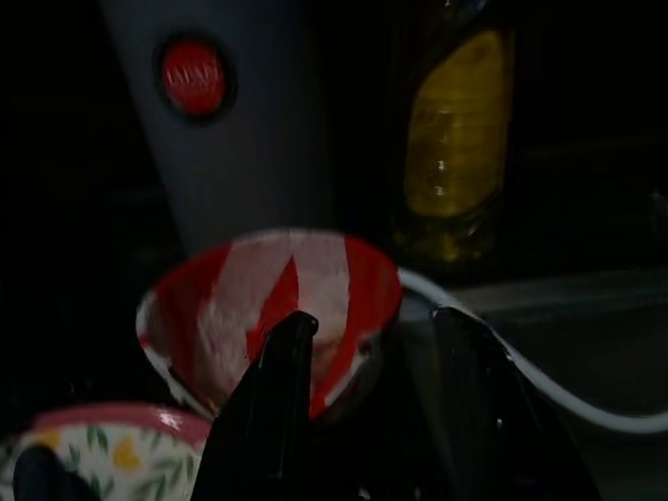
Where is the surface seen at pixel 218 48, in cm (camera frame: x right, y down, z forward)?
(-6.2, -10.9, 27.0)

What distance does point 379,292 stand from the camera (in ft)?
0.853

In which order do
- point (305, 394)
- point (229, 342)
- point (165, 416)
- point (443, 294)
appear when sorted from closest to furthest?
point (305, 394), point (165, 416), point (229, 342), point (443, 294)

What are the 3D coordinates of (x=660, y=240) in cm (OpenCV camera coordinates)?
(27.1, -0.8, 41.5)

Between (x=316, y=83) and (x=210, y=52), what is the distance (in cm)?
7.3

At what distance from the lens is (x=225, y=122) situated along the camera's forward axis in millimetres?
292

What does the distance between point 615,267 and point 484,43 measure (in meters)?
0.205

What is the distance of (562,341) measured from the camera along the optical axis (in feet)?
1.274

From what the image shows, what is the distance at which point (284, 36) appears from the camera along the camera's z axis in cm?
28.5

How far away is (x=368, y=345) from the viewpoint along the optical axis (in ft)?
0.661

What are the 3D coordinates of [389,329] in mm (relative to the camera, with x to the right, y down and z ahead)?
(24, 35, 219)

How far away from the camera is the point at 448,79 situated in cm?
36.2

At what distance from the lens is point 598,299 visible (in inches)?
15.54

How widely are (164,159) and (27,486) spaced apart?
19.4cm

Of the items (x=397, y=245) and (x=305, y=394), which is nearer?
(x=305, y=394)

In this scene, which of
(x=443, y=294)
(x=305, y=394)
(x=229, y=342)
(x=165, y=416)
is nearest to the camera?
(x=305, y=394)

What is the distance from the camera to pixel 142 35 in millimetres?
272

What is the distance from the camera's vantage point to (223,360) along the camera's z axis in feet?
0.976

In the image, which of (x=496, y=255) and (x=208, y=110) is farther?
(x=496, y=255)

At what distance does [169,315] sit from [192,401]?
0.056 metres

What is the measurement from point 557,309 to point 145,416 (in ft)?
1.009

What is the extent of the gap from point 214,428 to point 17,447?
8.87 inches
